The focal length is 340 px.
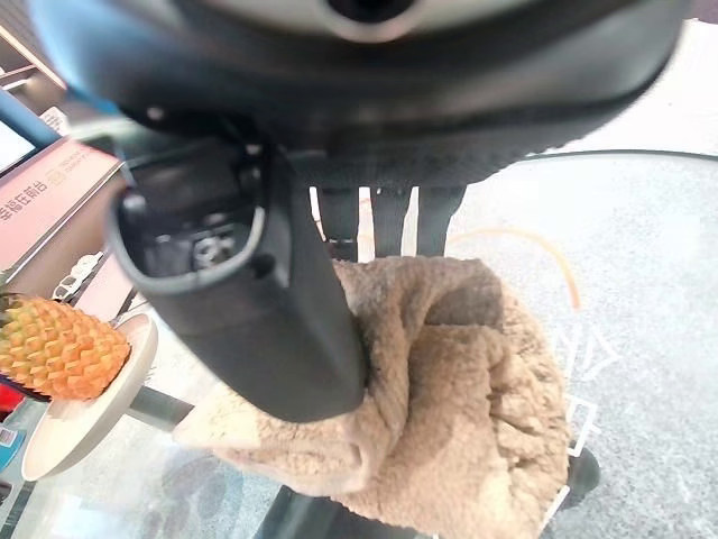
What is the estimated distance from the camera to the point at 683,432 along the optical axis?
0.348 meters

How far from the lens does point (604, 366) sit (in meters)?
0.427

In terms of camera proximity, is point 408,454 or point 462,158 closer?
point 462,158

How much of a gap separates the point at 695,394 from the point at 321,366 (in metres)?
0.472

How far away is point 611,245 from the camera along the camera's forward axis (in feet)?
1.700

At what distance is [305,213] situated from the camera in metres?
0.066

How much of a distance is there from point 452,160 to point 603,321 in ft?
1.661

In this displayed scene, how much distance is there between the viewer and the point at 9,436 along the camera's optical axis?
1.937 ft

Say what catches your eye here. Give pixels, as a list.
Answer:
- pineapple (63, 348)
- bunched cloth (472, 427)

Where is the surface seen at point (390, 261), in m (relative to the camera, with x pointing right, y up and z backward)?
(0.010, 0.006, -0.106)

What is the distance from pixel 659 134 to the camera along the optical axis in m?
0.589

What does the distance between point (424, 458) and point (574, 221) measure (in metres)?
0.618

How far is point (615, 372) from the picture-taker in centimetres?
41.6

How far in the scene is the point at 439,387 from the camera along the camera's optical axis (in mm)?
102

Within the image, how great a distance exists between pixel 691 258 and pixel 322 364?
0.570 meters

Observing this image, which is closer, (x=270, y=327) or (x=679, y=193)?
(x=270, y=327)

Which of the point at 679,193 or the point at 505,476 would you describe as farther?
the point at 679,193

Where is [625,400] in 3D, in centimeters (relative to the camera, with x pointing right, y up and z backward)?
(30.6, -13.7, -39.4)
